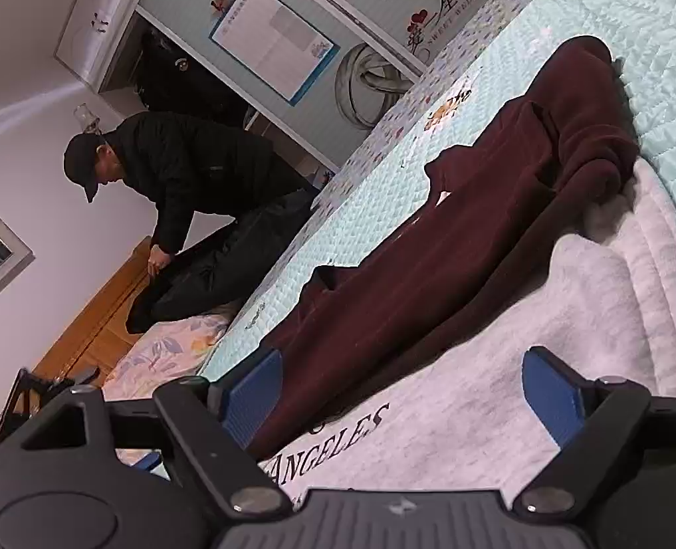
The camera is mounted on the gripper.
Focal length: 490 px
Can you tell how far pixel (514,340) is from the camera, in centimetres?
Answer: Depth: 16.9 centimetres.
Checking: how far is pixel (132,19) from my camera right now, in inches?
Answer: Roughly 98.0 inches.
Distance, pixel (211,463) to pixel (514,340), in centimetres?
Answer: About 12.9 centimetres.
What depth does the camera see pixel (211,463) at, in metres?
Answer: The depth is 0.069 metres.
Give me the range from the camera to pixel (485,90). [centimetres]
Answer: Its depth is about 53.5 centimetres.
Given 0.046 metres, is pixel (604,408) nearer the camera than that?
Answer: nope
